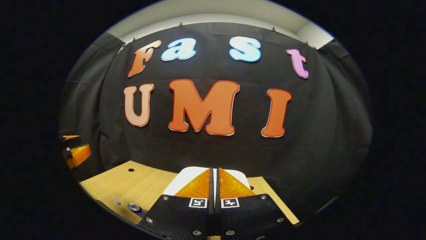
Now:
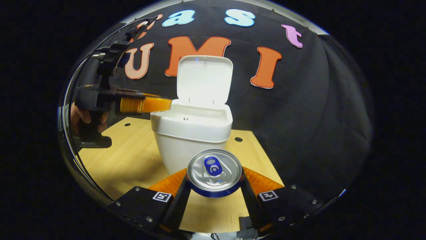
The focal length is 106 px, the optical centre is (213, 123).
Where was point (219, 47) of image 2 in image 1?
[227, 96]
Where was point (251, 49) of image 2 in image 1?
[261, 93]
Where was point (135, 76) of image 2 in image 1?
[137, 122]
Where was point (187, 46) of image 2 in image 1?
[191, 94]
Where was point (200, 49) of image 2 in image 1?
[206, 98]
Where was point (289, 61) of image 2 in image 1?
[298, 99]
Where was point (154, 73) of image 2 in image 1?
[157, 123]
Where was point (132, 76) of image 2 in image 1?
[133, 122]
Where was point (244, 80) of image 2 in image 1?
[254, 133]
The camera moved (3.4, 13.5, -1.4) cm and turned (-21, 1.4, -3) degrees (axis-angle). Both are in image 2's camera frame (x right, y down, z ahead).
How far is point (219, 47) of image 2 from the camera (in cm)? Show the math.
In image 1: (227, 96)
Lens distortion: too large to triangulate
Depth by eye ≈ 40.5 cm
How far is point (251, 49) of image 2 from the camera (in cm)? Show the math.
In image 1: (261, 93)
Lens distortion: too large to triangulate
Depth by eye ≈ 39.2 cm
